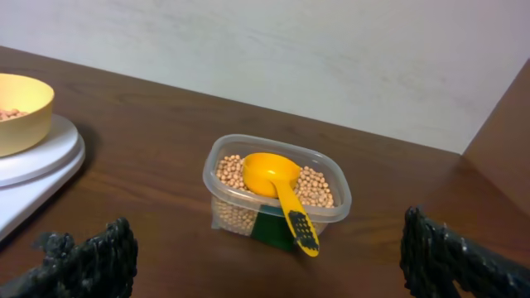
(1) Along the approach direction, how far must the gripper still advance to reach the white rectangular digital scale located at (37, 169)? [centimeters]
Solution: about 15.6 centimeters
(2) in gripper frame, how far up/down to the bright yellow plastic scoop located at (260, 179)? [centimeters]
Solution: down 7.6 centimeters
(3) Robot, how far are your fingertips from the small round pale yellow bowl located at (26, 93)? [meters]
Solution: about 0.356 meters
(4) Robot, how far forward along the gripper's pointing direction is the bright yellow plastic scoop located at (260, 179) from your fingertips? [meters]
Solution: about 0.171 meters
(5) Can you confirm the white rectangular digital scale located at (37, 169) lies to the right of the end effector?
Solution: nope
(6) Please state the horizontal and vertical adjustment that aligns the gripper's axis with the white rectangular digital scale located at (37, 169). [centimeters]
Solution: left 22.3 centimeters; down 5.7 centimeters
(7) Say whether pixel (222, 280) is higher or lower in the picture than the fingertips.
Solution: lower
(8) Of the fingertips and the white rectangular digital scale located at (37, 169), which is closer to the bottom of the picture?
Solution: the fingertips
